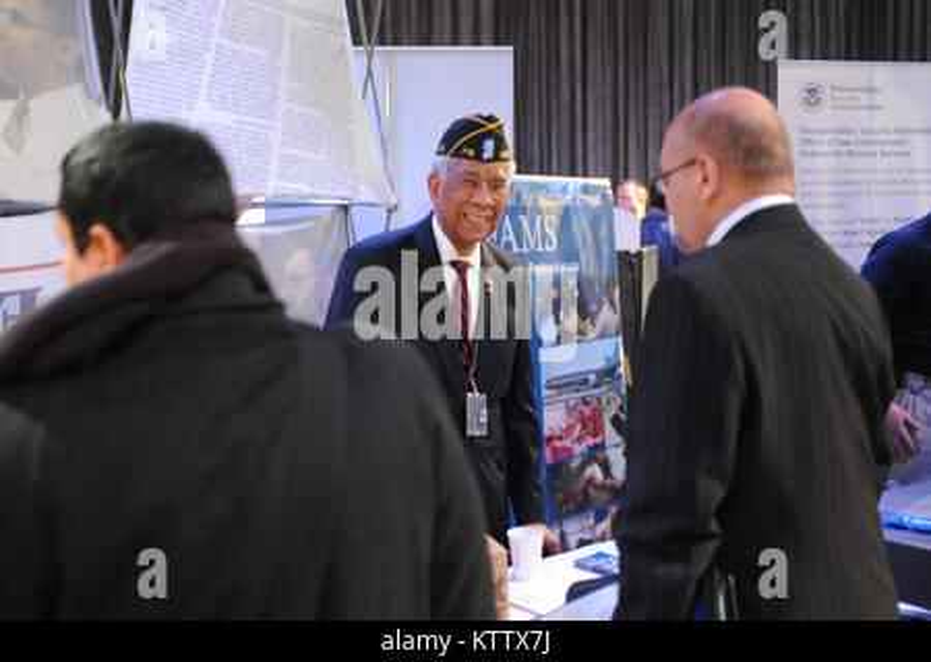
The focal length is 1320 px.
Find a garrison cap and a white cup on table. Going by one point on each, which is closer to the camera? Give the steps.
Garrison cap: pixel (476, 139), depth ≈ 288.8 cm
White cup on table: pixel (526, 553), depth ≈ 231.2 cm
Compare the depths: 231.2 < 288.8
Closer: white cup on table
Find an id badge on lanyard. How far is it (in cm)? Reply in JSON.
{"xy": [474, 406], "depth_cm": 277.6}
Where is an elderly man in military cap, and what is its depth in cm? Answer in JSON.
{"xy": [468, 296], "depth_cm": 287.9}
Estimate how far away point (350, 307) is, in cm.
274.5
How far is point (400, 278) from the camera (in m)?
2.816
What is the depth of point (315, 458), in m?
1.585
